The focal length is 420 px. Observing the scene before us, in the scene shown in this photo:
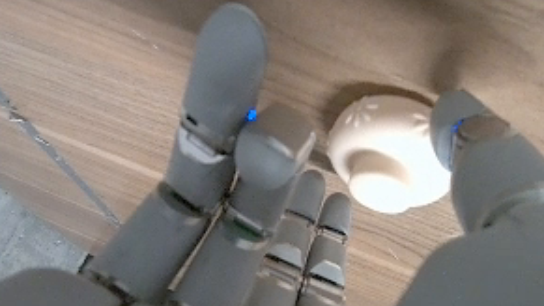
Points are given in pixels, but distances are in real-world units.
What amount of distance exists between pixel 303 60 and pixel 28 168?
39.3 cm

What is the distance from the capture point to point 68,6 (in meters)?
0.194

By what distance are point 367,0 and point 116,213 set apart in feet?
1.275

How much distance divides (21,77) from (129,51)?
112 mm

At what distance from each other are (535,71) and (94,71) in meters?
0.198

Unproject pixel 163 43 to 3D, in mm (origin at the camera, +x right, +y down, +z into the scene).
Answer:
(-45, -40, 187)

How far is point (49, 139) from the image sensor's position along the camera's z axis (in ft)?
1.122

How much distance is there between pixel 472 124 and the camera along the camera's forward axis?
100mm

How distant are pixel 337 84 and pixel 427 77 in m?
0.033

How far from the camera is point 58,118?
302 millimetres

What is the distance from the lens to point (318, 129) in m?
0.185

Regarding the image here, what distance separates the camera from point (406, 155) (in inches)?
5.67

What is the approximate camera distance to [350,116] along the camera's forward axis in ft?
0.501

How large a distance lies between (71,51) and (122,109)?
3.8 cm

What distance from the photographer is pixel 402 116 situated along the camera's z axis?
14.3cm

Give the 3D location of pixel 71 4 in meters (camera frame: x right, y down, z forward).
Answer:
(-0.083, -0.055, 0.192)

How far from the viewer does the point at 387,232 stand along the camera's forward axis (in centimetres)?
23.5

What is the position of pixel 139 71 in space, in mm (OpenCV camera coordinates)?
(-62, -34, 211)
